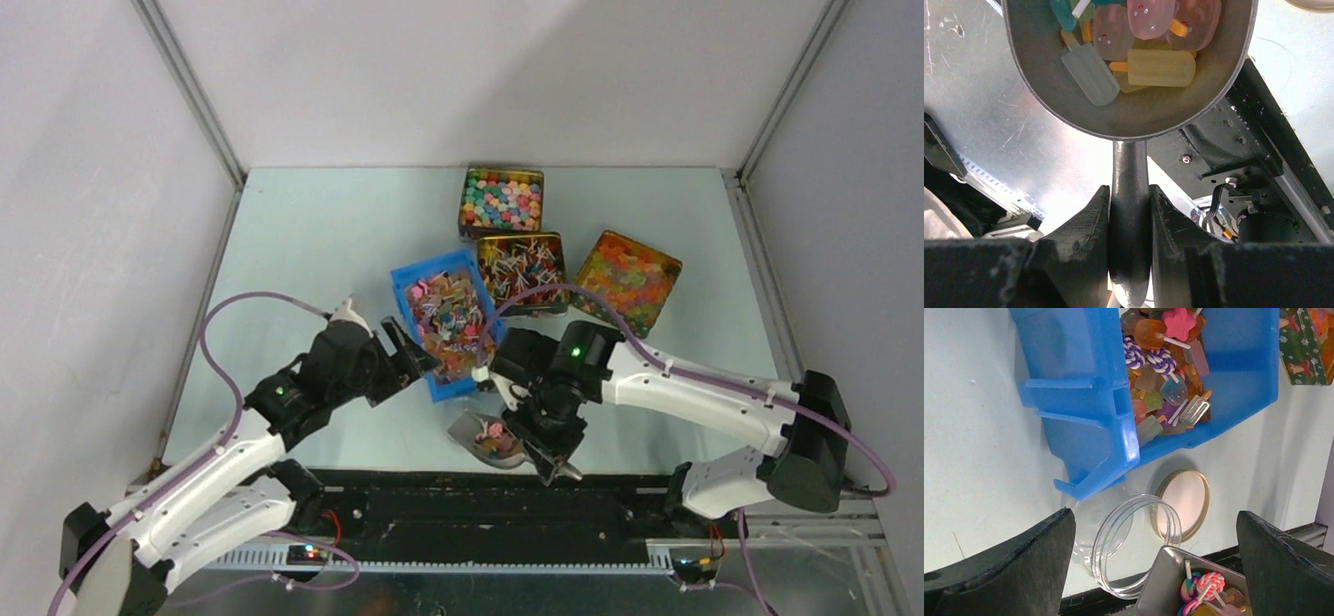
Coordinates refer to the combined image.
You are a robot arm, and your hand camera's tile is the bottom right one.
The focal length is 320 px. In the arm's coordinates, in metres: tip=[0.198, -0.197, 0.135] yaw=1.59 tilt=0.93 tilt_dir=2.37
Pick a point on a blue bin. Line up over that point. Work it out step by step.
Blue bin: pixel (1079, 375)
Spot straight below the gripper: (1085, 489)
Gap right in the image ≈ -0.006 m
Gap up in the image ≈ 0.065 m
Image right, in the arm's axes = (cos(yaw), sin(yaw)) = (cos(1.59), sin(1.59)) = (-0.019, 1.000)
Image up, in the arm's axes = (-sin(yaw), cos(yaw)) = (-1.000, -0.019)
Move = gap right * image right + gap up * image up = -0.006 * (-0.019, 1.000) + 0.065 * (-1.000, -0.019) = (-0.065, -0.007) m
Target = tip + move = (0.198, -0.197) + (-0.065, -0.007) = (0.133, -0.204) m
Length of the move = sqrt((-0.065)^2 + (-0.007)^2) = 0.065 m
Lined up before moving (within 0.02 m)? 0.065 >= 0.02, so no
